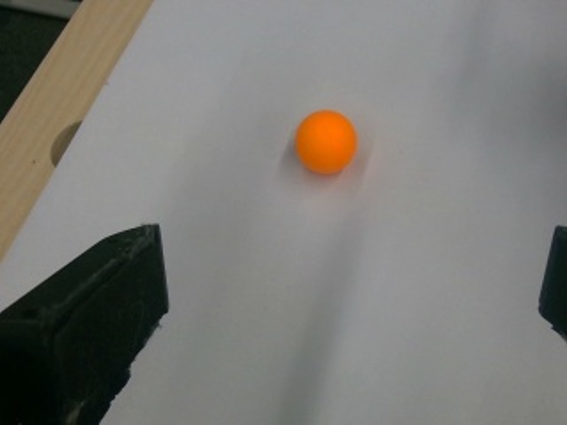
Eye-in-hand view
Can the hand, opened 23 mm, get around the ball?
nope
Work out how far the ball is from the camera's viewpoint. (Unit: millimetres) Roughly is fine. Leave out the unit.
235
